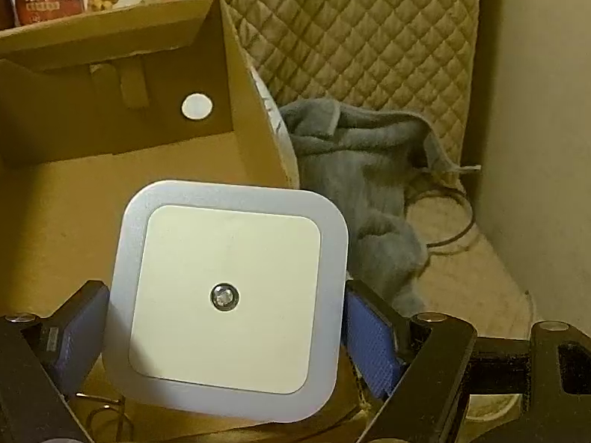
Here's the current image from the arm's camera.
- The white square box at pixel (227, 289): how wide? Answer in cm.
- roughly 5.7 cm
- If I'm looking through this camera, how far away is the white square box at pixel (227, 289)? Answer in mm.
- roughly 134 mm
